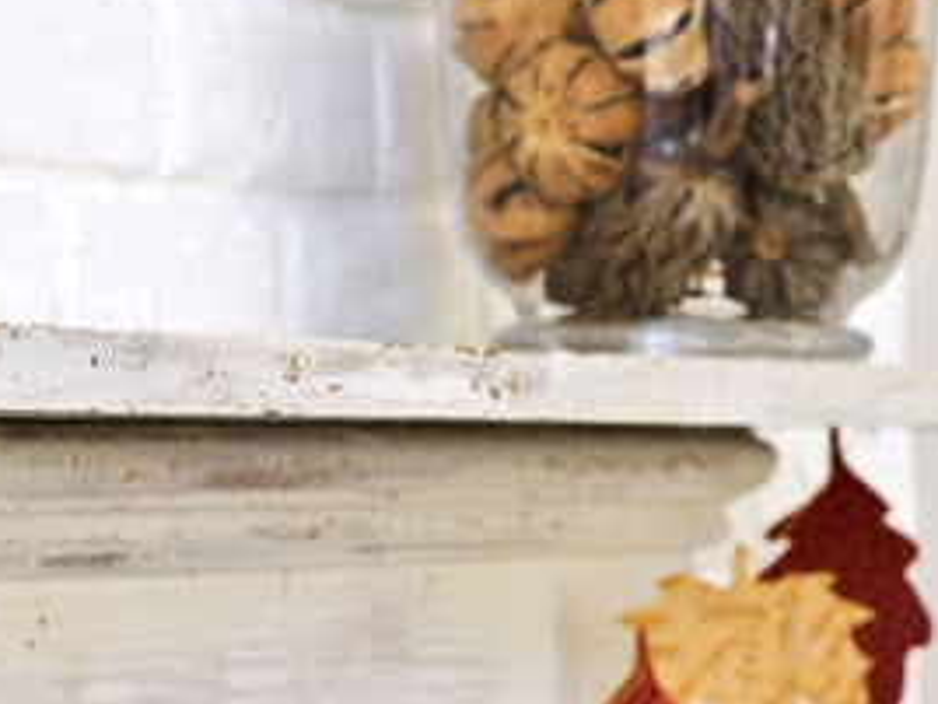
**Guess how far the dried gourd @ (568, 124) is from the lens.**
Roughly 163.7 cm.

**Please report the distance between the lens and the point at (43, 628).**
Roughly 155.1 cm.

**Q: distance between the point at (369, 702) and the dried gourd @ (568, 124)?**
Roughly 22.5 cm.

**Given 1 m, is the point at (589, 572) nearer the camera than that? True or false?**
False.

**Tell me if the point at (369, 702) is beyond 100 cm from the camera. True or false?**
True.

